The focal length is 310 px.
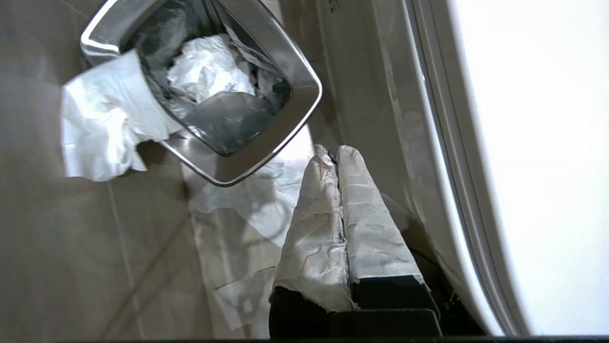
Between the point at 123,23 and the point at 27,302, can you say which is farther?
the point at 123,23

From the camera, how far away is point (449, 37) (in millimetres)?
193

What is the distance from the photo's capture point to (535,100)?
0.207 m

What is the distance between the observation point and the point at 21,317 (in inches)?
8.16

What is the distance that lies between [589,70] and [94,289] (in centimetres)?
44.1

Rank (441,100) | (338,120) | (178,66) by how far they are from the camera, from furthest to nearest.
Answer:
1. (338,120)
2. (178,66)
3. (441,100)

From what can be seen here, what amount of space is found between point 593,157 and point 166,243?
52.3 cm

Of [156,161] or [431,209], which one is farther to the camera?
[156,161]

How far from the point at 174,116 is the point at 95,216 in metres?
0.129

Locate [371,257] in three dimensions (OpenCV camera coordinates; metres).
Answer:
(0.018, 0.021, 0.082)

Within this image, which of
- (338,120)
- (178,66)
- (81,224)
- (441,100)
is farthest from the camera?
(338,120)

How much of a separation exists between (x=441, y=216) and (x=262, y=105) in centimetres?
23.7

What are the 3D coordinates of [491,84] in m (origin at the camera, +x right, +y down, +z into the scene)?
(0.123, -0.061, 0.202)

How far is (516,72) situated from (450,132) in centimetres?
5.7

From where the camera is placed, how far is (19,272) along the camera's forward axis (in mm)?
212

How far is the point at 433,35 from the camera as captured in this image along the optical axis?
19.9 cm

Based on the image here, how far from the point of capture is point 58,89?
288mm

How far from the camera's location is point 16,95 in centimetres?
23.8

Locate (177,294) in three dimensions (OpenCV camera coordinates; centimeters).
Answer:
(-20.9, 19.3, 50.4)

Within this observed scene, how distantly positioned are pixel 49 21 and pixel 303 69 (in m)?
0.251

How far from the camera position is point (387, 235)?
89 mm

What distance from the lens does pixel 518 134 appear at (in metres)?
0.208

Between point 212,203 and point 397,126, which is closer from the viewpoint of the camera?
point 397,126
